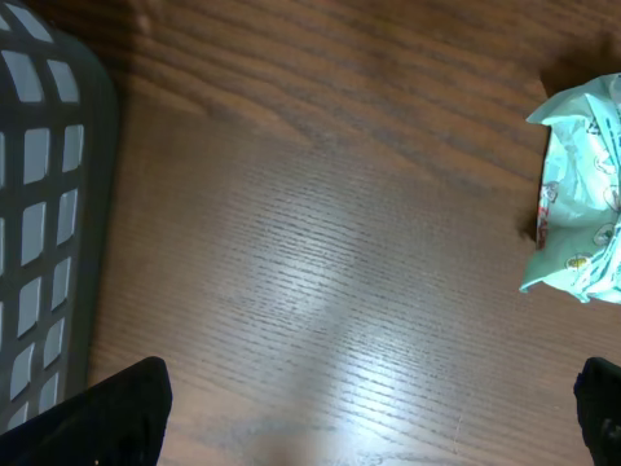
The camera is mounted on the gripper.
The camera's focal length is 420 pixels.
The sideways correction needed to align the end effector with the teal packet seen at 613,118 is 10.7 centimeters to the right.
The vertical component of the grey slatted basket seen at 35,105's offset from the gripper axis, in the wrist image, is 4.6 centimeters up.
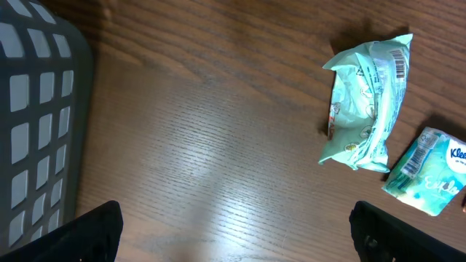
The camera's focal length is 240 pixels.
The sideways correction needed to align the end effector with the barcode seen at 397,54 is 13.3 centimeters to the right.
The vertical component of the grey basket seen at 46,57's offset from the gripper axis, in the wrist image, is 4.7 centimeters up.
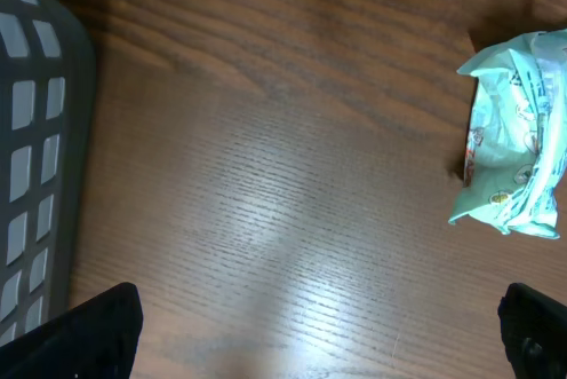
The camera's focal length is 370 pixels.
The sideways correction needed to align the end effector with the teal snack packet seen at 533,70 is 10.7 centimeters to the right.
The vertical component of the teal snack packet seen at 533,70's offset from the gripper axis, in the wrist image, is 3.8 centimeters up.
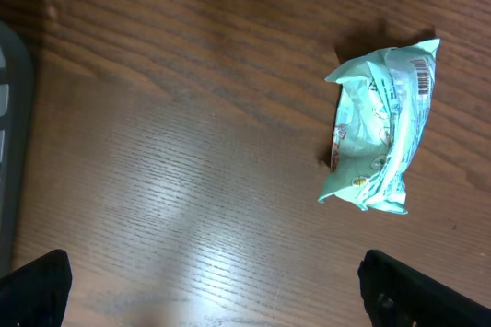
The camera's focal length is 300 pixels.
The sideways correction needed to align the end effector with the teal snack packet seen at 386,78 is 10.7 centimeters to the right.
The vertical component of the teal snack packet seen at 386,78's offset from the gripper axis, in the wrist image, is 3.8 centimeters up.
